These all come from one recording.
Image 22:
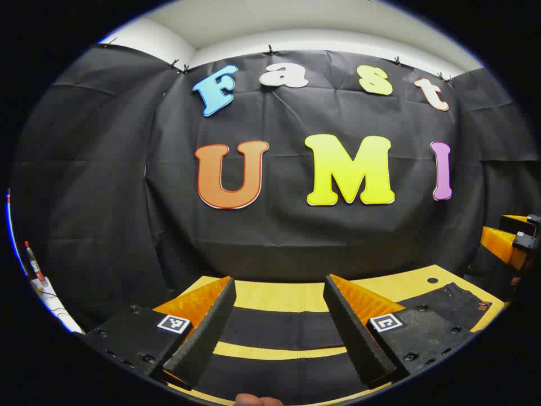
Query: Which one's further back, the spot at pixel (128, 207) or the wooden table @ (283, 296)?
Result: spot at pixel (128, 207)
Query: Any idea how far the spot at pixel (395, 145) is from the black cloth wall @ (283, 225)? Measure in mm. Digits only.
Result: 626
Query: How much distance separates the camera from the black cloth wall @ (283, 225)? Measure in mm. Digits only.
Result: 669
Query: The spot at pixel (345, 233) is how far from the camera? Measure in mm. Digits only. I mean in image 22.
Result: 633
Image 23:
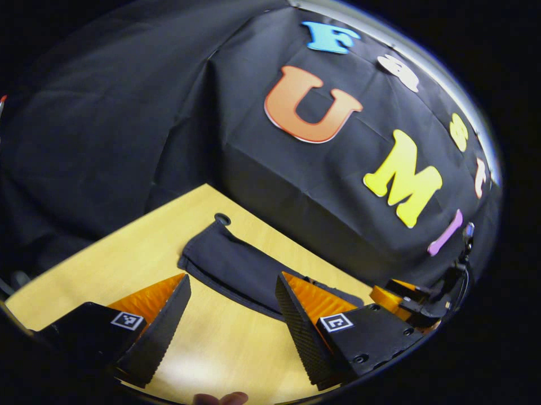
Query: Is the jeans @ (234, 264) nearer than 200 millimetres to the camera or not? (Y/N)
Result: N
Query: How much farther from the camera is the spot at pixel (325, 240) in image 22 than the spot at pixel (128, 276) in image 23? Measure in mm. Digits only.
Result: 456
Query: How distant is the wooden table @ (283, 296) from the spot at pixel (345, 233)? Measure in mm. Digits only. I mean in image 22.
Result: 345
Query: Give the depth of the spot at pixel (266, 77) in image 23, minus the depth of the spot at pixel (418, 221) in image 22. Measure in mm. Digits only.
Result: -93
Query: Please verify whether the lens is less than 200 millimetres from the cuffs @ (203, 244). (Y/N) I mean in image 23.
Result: N
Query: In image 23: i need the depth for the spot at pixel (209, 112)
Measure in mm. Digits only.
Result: 550
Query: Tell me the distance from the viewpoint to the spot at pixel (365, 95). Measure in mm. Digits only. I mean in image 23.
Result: 496
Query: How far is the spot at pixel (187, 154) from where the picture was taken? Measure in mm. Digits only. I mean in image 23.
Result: 627
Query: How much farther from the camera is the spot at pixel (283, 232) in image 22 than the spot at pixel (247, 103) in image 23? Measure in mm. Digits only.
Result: 130
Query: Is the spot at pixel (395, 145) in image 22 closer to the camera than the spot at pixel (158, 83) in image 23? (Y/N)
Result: N
